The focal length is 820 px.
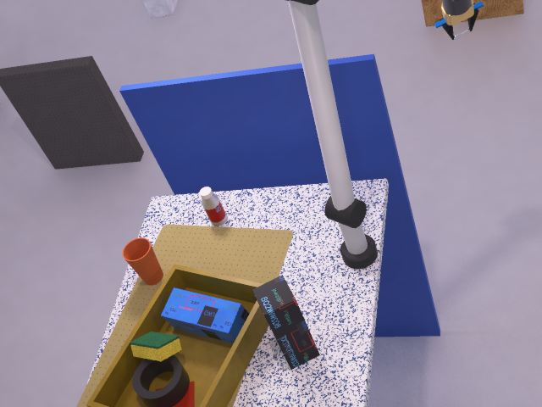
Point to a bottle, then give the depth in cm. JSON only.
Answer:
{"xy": [212, 207], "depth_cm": 202.2}

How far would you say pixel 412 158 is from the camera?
328.9 centimetres

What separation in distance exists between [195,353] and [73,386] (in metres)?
1.34

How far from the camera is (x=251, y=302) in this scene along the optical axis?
1.86 metres

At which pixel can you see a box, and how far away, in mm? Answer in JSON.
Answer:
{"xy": [205, 315], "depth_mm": 1789}

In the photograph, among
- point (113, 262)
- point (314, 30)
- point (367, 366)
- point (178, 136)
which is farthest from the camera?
point (113, 262)

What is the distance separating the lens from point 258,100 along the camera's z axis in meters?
2.06

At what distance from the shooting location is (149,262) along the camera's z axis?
6.354ft

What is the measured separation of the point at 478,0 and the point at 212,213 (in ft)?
7.16

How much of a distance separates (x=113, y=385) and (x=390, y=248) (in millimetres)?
976

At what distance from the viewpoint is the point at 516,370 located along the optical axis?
2.54 metres

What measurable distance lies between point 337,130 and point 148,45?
3.00m

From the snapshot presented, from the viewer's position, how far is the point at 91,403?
5.618 feet

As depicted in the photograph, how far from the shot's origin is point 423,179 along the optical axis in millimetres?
3194

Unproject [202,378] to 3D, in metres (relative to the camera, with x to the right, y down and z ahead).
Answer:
(-0.146, 0.375, 1.764)

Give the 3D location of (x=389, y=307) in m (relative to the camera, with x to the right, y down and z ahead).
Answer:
(0.377, 0.331, 2.626)

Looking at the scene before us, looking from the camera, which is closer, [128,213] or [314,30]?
[314,30]

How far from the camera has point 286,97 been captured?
6.665 ft

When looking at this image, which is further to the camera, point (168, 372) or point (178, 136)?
point (178, 136)
